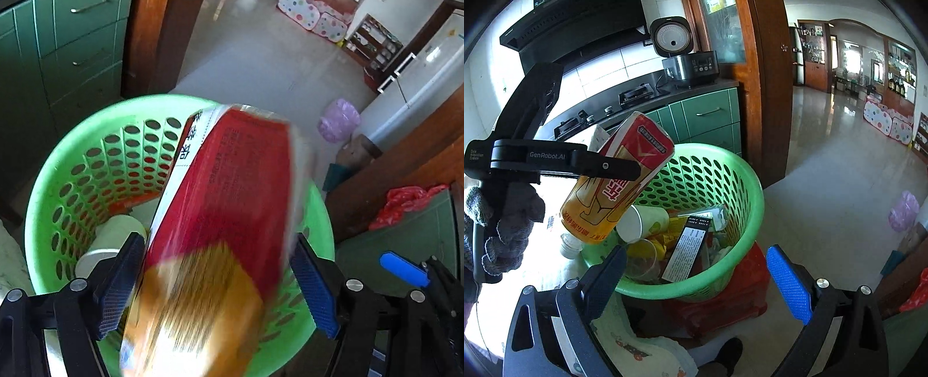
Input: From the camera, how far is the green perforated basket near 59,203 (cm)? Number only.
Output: 16
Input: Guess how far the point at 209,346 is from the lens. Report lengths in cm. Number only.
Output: 8
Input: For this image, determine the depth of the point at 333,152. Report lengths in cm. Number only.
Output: 159
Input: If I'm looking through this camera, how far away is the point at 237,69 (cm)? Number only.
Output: 161
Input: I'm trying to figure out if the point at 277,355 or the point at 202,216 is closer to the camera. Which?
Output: point at 202,216
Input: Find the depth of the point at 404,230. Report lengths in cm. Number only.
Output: 76
